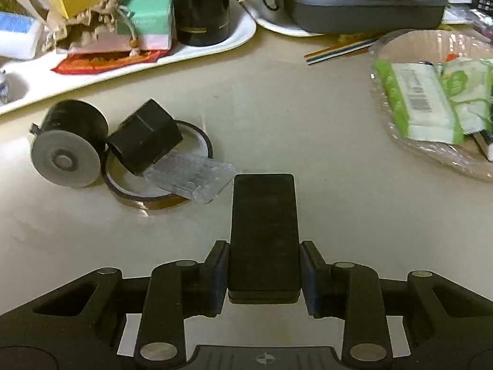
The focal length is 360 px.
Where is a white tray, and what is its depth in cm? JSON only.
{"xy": [241, 34], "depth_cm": 38.7}
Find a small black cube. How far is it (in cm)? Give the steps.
Position in the image: (146, 143)
Endpoints: (119, 160), (170, 115)
Apparent size = √((170 − 119)² + (160 − 115)²) = 68 px
Real size ≈ 4.9 cm
Distance from the camera = focal length × real size ÷ apparent size = 360 × 4.9 ÷ 68 = 25.9 cm
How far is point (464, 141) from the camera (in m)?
0.281
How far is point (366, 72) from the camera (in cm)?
36.8
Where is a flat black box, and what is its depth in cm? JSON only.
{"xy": [265, 236], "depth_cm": 13.2}
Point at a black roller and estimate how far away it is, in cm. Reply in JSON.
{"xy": [70, 150], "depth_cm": 23.0}
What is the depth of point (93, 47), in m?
0.331
